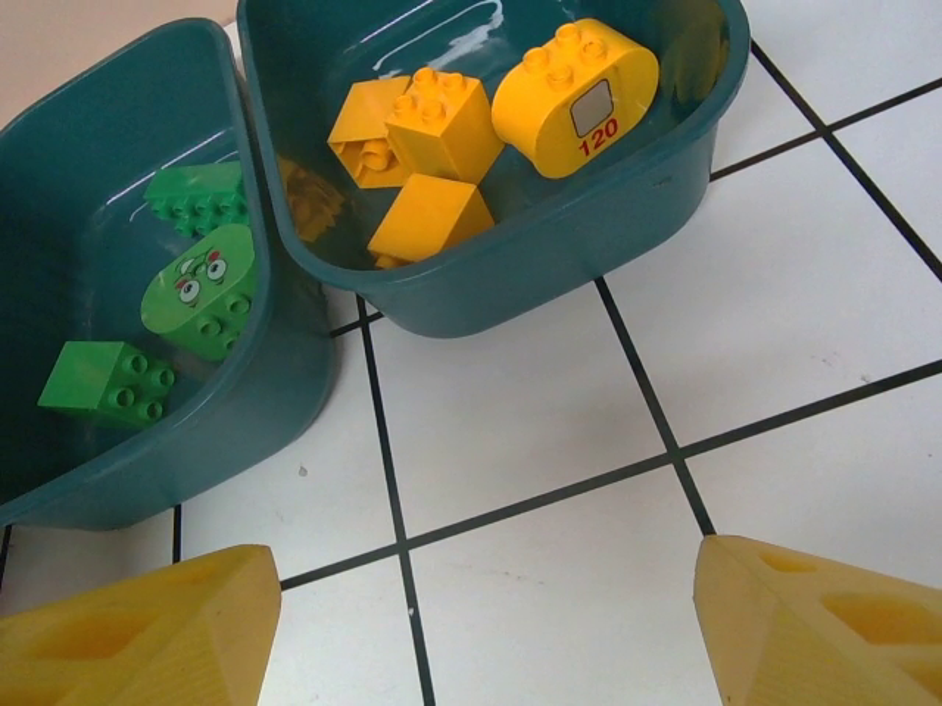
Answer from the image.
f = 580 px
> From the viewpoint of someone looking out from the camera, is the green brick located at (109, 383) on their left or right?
Left
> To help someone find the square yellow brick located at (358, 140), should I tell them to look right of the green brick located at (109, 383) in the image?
Yes
